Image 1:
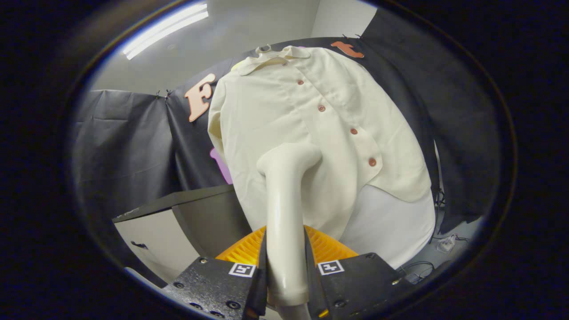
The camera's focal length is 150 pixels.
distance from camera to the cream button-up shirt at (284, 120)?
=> about 27.6 centimeters
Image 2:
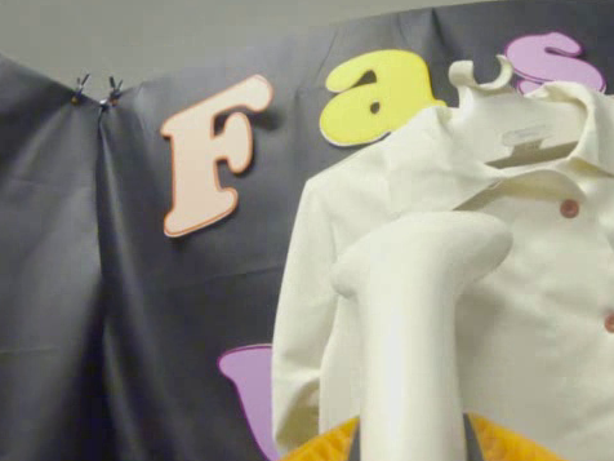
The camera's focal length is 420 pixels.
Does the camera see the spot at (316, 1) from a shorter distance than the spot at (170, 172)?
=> no
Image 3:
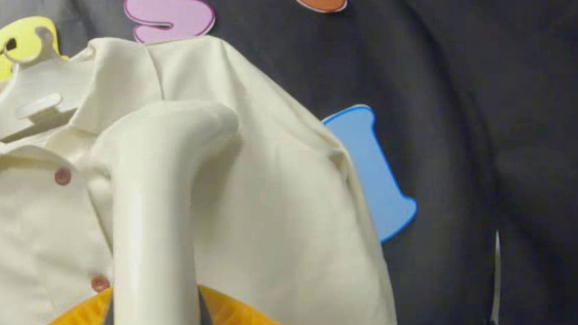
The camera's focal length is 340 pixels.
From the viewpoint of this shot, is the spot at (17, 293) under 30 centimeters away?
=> yes
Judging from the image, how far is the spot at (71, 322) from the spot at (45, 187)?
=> about 16.0 centimeters
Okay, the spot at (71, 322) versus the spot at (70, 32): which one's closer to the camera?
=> the spot at (71, 322)
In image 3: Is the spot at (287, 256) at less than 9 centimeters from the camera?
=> no
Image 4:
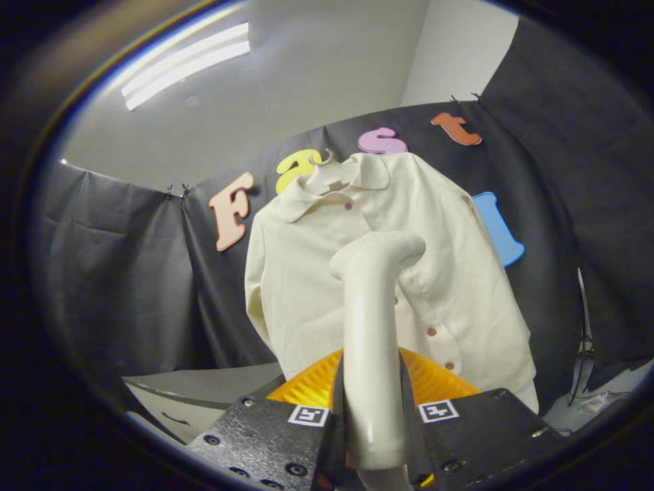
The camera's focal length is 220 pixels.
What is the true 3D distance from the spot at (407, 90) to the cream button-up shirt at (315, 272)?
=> about 258.0 centimeters
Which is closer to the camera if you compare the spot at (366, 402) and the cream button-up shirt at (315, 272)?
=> the spot at (366, 402)
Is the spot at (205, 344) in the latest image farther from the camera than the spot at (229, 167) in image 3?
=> yes
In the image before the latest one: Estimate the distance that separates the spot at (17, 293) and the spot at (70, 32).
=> about 67.4 centimeters
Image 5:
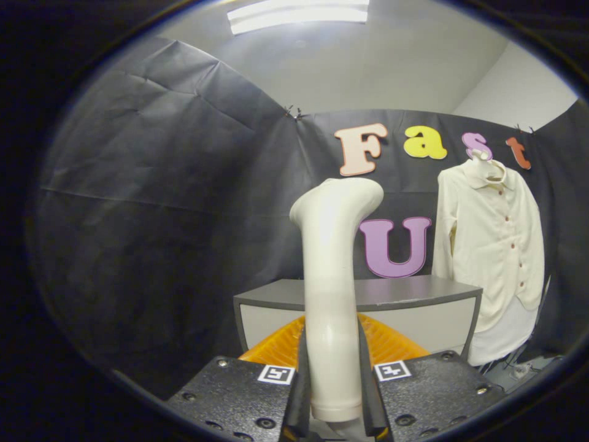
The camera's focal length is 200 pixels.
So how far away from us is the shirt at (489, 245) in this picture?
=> about 35.9 centimeters
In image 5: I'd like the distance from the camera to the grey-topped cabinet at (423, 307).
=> about 27.5 centimeters
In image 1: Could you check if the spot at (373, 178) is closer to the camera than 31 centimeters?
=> yes
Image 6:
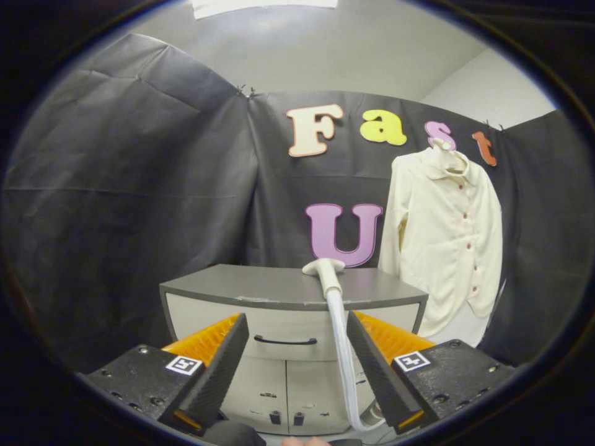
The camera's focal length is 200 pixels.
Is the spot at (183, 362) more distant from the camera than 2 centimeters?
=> yes
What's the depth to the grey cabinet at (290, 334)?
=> about 30.5 centimeters
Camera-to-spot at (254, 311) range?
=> about 30.9 centimeters
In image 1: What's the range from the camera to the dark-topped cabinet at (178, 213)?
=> about 12.8 centimeters
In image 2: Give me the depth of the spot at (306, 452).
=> about 11.3 centimeters
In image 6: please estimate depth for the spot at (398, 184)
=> about 49.4 centimeters
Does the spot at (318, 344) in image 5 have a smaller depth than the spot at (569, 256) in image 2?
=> yes
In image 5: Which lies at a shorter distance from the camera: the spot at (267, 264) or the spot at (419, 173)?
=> the spot at (267, 264)
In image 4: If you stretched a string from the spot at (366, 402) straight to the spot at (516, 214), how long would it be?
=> about 83.7 centimeters
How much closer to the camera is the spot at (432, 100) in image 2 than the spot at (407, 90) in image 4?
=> 103.3 centimeters
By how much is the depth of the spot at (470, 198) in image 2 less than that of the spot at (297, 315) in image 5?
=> 5.1 centimeters
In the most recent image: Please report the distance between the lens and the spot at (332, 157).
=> about 84.3 centimeters
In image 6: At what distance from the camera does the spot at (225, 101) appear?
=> about 72.5 centimeters
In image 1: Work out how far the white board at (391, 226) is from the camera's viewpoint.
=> about 20.5 centimeters
